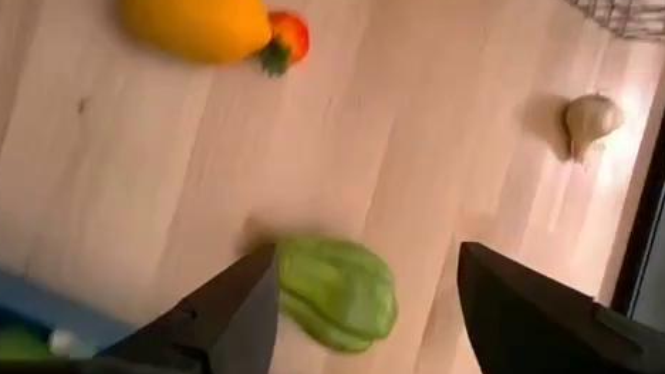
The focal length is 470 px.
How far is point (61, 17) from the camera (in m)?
0.242
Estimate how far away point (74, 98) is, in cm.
25.0
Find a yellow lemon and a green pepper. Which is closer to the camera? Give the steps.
Yellow lemon: at (192, 7), depth ≈ 22.3 cm
Green pepper: at (337, 299), depth ≈ 29.0 cm
Comparison: 22.3 < 29.0
Answer: yellow lemon
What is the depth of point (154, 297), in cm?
28.7
